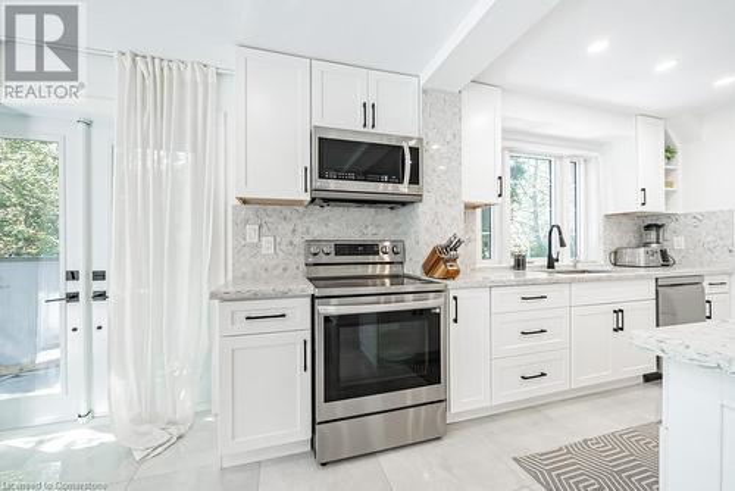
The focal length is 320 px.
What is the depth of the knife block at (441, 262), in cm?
204.5
